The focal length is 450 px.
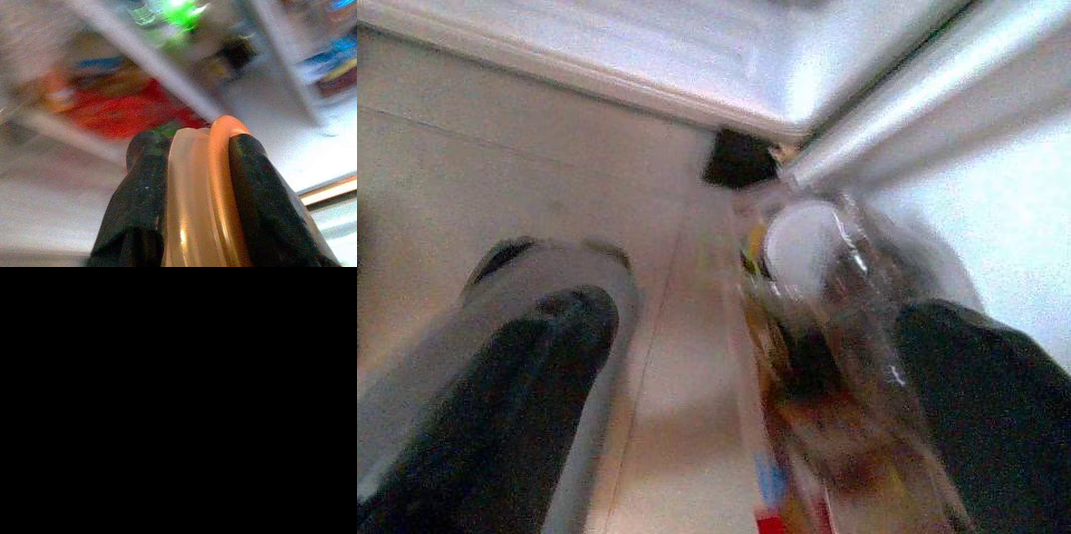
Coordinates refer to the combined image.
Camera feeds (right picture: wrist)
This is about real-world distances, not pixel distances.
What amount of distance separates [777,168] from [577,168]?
239 mm

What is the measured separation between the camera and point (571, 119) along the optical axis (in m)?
0.536

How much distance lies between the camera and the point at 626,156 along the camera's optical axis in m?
0.549

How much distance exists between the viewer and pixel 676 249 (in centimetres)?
56.8

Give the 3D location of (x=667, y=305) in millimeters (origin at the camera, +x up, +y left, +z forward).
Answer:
(-55, 59, 575)

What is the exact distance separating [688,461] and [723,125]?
16.56 inches

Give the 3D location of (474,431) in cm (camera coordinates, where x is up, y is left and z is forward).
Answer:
(-2.2, 3.1, 5.9)

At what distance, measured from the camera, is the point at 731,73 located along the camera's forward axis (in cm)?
45.7

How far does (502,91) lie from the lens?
0.523 meters

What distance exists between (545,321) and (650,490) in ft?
1.898

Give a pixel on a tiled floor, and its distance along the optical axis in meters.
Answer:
(492, 189), 0.527 meters

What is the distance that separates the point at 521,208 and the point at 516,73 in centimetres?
15.8

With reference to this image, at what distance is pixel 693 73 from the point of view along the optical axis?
44.8 cm

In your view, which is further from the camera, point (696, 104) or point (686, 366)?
point (686, 366)

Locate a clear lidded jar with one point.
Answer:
(826, 290)

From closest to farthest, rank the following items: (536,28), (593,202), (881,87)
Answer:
(881,87)
(536,28)
(593,202)

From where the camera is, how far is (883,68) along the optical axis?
0.302 m

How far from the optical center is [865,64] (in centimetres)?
31.8

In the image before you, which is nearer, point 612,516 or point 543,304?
point 543,304
